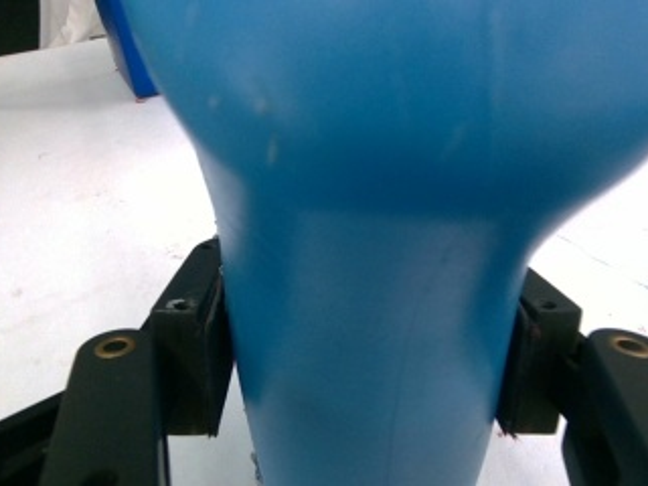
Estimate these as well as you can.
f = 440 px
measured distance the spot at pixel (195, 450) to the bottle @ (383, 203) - 14.2 centimeters
